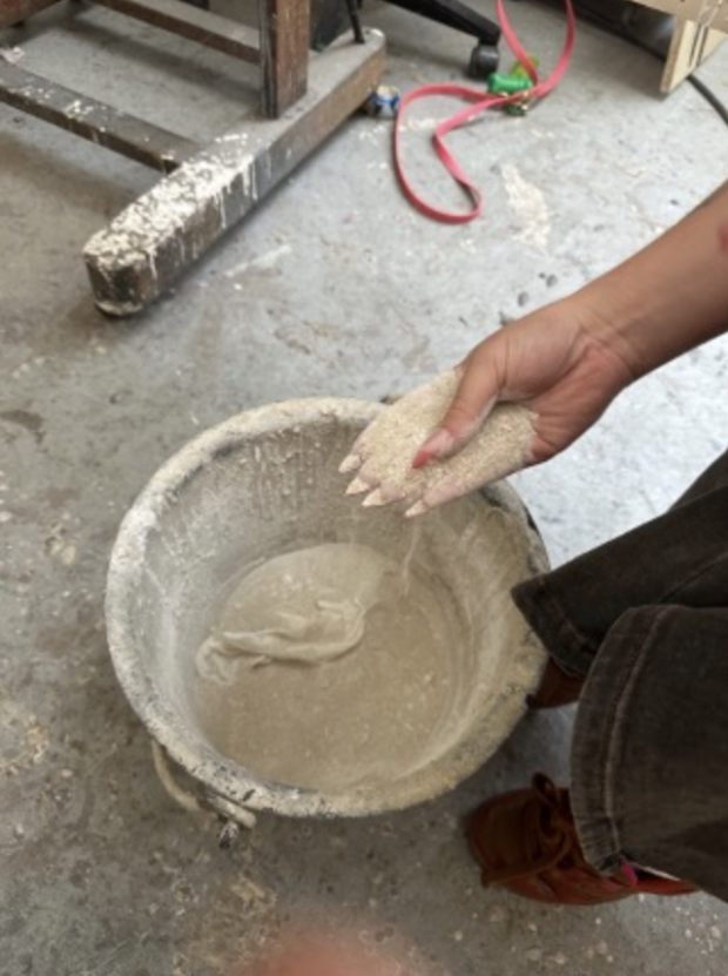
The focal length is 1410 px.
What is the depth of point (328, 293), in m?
1.532
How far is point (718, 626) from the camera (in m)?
0.859
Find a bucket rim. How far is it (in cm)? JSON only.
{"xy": [161, 707], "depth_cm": 98.2}
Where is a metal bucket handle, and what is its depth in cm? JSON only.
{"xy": [201, 799], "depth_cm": 116.4}
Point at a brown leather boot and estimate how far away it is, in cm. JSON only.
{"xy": [548, 850], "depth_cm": 107.7}
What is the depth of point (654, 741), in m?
0.855
